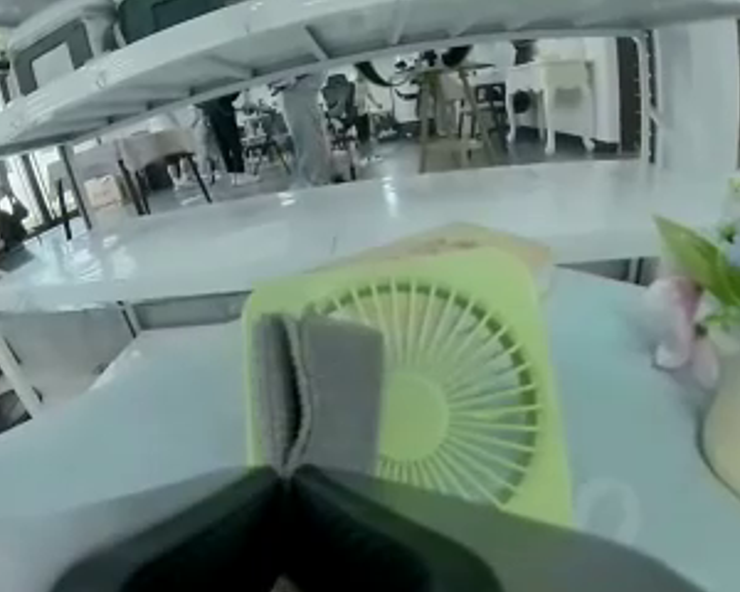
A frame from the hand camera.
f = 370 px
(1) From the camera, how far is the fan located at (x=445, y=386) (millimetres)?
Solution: roughly 152 millimetres
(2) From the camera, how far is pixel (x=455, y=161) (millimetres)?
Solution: roughly 2302 millimetres
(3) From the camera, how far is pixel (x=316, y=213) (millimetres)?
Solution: roughly 833 millimetres
